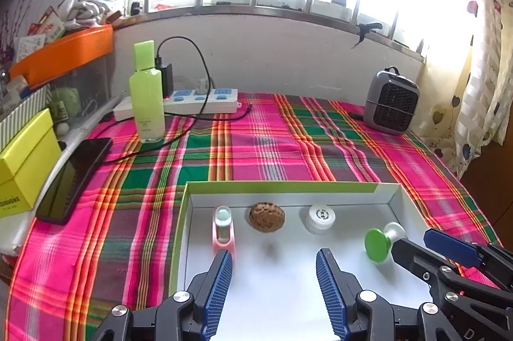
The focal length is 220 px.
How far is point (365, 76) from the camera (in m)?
0.544
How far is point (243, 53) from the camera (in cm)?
46.2
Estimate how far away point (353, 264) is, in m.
0.192
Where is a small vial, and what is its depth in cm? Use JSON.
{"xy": [223, 229], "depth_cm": 17.7}
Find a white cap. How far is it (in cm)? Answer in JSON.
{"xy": [320, 219], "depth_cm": 19.9}
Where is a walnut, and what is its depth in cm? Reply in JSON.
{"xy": [266, 217], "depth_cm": 18.9}
